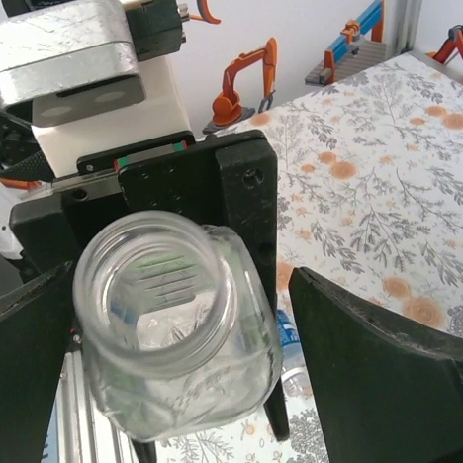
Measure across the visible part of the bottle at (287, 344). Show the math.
Physical span ~ 9.8 cm
Edges: (279, 309), (299, 395)
Span in pixels = sqrt((299 - 279)**2 + (395 - 309)**2) = 88 px
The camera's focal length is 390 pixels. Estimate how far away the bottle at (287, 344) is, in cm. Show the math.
Depth = focal length * physical span / span in pixels = 390 * 9.8 / 88 = 43.4 cm
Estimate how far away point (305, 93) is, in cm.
87.1
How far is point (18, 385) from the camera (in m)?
0.098
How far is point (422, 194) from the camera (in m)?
0.563
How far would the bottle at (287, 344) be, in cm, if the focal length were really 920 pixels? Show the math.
Depth = focal length * physical span / span in pixels = 920 * 9.8 / 88 = 102.5 cm
